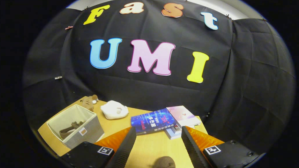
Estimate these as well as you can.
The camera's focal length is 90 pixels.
- Camera-wise, the worktop at column 149, row 152 or the spot at column 83, row 90, which is closer?
= worktop at column 149, row 152
- Camera-wise, the spot at column 119, row 94 or the spot at column 140, row 31, which is closer?
= spot at column 140, row 31
- Now find how far the worktop at column 149, row 152 is from the spot at column 127, row 57. Report lengths in cm. A rough figure will do.
= 76
- Let me check the distance from the spot at column 141, row 31 to the spot at column 232, row 104. Report lengths in cm. A rough figure will do.
= 111
